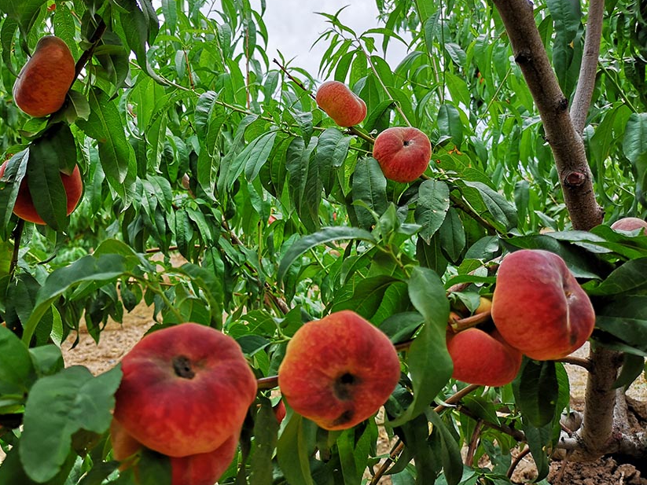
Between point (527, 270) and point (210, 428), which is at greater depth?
Point (527, 270)

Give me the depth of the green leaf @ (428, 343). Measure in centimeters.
43.0 cm

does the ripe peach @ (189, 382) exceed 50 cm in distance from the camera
No

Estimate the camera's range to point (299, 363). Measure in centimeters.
43.8 cm

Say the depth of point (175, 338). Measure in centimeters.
42.6 cm

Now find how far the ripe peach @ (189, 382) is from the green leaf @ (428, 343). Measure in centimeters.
13.6 cm

